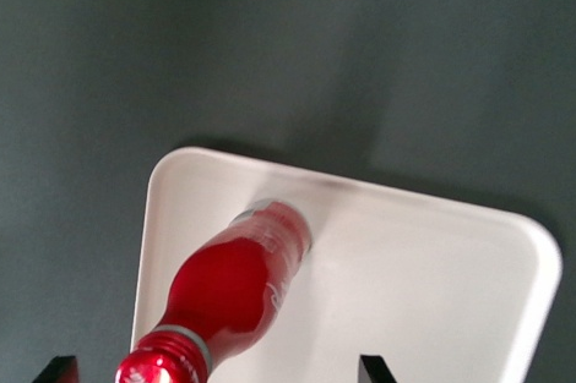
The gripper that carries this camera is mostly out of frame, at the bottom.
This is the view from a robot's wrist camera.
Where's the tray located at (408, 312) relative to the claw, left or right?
For the tray located at (408, 312), it's right.

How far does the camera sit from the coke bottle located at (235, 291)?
21 cm from the camera.

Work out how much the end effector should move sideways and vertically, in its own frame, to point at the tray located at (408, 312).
It's 12 cm right and 4 cm down in the gripper's frame.

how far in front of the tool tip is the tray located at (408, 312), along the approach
Looks like 16 cm.

